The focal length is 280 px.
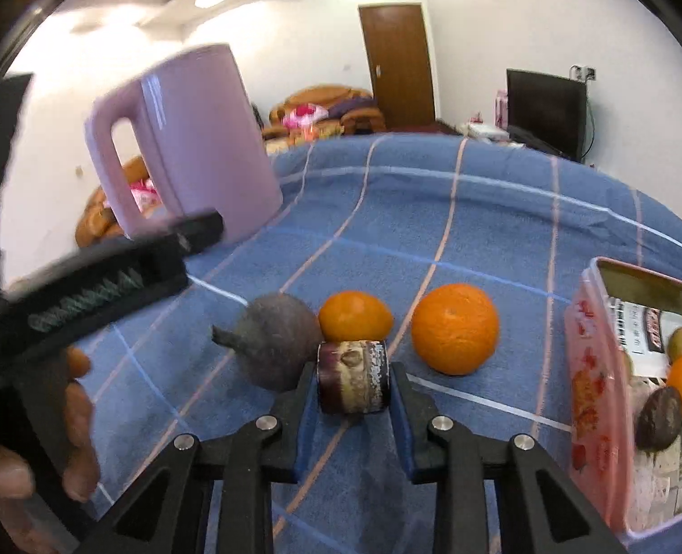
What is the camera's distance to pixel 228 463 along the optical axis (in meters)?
0.055

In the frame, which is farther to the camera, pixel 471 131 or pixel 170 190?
pixel 471 131

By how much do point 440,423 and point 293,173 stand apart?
0.327 meters

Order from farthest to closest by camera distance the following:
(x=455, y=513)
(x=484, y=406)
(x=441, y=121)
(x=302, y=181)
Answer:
(x=441, y=121) > (x=302, y=181) > (x=484, y=406) > (x=455, y=513)

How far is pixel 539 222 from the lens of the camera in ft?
0.581

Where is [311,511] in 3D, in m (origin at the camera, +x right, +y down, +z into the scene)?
(-0.015, 0.104, 0.090)

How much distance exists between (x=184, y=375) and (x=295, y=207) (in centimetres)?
21.3

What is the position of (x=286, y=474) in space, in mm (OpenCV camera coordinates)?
(-15, 52, 59)

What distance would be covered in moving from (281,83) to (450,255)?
168.35 inches

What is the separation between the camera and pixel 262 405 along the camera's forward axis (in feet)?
0.447

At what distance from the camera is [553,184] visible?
17.3 cm

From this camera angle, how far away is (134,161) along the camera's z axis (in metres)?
1.787

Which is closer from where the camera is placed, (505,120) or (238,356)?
(238,356)

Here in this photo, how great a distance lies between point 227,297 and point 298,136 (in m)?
2.104

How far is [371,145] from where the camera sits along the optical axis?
0.269 metres

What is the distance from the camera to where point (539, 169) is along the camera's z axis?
0.596 feet

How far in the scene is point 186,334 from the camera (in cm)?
18.4

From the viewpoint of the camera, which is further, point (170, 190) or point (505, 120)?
point (505, 120)

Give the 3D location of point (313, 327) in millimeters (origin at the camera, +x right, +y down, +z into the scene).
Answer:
(-13, 24, 130)

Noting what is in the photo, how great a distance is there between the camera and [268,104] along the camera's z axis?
11.357ft

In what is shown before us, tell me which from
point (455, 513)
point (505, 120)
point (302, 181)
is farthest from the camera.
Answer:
point (505, 120)

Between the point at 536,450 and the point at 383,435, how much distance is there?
77mm

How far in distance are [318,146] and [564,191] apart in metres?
0.271
